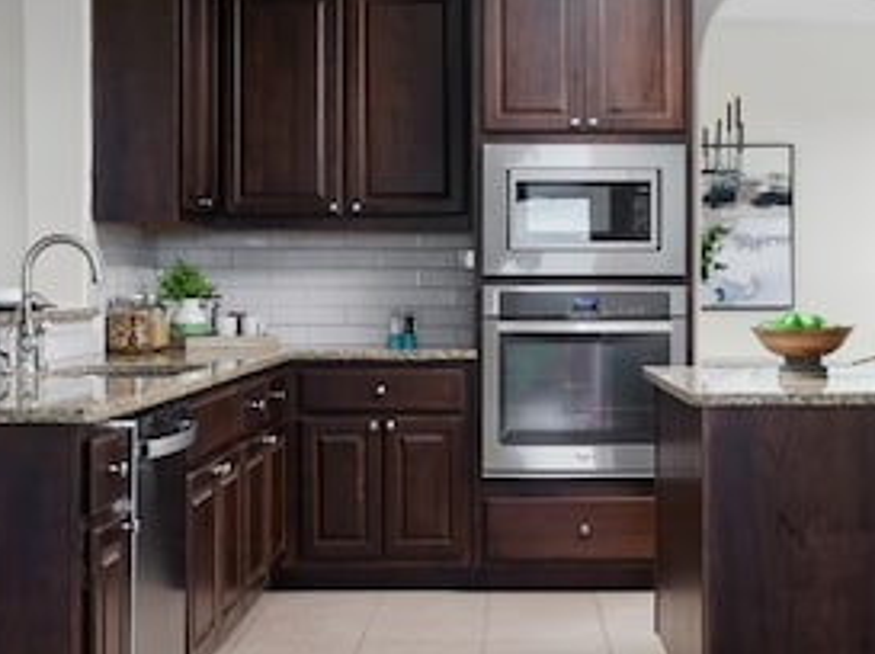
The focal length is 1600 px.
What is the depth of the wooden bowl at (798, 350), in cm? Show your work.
Endpoints: (754, 335), (850, 335)
Physical size: about 24.6 cm
Size in pixels = 850 - 754 = 96 px
Depth = focal length * physical size / size in pixels = 1600 * 24.6 / 96 = 410.0 cm
